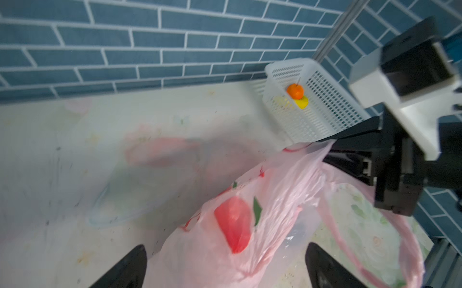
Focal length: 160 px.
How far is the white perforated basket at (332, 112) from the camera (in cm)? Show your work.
Actual size ≈ 24.4 cm
Edges: (278, 122), (334, 78)
Apparent size = √((334 - 278)² + (122 - 78)²) = 71 px
Distance = focal length · actual size / apparent size = 160 · 24.4 / 71 = 55.0 cm
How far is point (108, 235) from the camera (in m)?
0.284
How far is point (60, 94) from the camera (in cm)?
37.9
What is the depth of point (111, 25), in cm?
32.2
